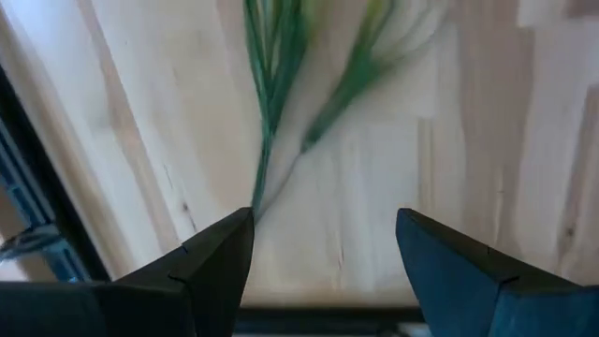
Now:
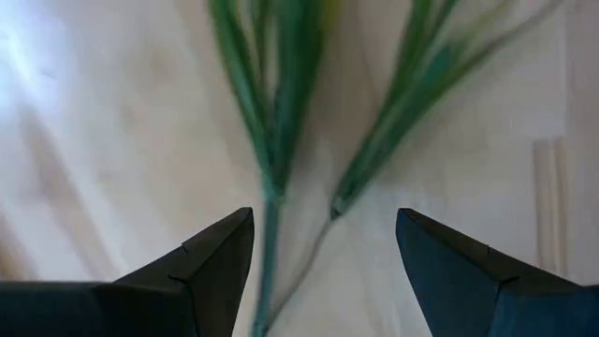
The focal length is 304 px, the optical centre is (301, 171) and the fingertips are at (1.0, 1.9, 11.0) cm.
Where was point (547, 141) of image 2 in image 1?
[426, 119]
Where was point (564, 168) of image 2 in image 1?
[434, 136]
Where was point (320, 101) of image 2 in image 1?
[301, 78]
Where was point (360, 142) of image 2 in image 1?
[322, 105]
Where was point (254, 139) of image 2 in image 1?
[259, 98]
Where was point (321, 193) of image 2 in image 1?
[296, 134]
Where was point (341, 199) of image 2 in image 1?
[308, 140]
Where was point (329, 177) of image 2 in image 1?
[302, 124]
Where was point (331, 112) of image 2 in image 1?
[307, 85]
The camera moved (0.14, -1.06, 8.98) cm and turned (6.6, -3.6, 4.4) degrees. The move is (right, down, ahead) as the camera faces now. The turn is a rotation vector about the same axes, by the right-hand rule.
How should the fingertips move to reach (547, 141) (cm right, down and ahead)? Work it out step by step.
In image 1: (426, 119)
Lens distortion: small
Without the rotation = (426, 119) rotated by (-6.6, 3.6, -4.4) degrees = (444, 143)
Parallax in x = 444 − 547 = -103 px
Pixels from centre = 444 − 301 = 143 px
Depth = (focal length × move right − pixels from centre × move ahead) / parallax = (304 × 0.14 − 143 × 8.98) / (-103) = (42.56 − 1284.14) / (-103) = -1241.58 / (-103) = 12.1 cm
Right of the camera ≈ 10.0 cm
Down from the camera ≈ -1.2 cm
From the fingertips = (right, down, depth) − fingertips = (10.0, -1.2, 12.1) − (1.0, 1.9, 11.0) = (9.0, -3.1, 1.1) cm
Would closing now pinch that exact spot? no
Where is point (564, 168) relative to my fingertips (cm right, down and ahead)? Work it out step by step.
In image 1: (434, 136)
Lens distortion: small
Without the rotation = (434, 136) rotated by (-6.6, 3.6, -4.4) degrees = (454, 160)
Parallax in x = 454 − 564 = -110 px
Pixels from centre = 454 − 301 = 153 px
Depth = (focal length × move right − pixels from centre × move ahead) / parallax = (304 × 0.14 − 153 × 8.98) / (-110) = (42.56 − 1373.94) / (-110) = -1331.38 / (-110) = 12.1 cm
Right of the camera = (x − centre x) × depth / focal length = (564 − 301) × 12.1 / 304 = 10.5 cm
Down from the camera = (y − centre y) × depth / focal length = (168 − 171) × 12.1 / 304 = -0.1 cm
From the fingertips = (right, down, depth) − fingertips = (10.5, -0.1, 12.1) − (1.0, 1.9, 11.0) = (9.5, -2.0, 1.1) cm
Would closing now pinch that exact spot? no
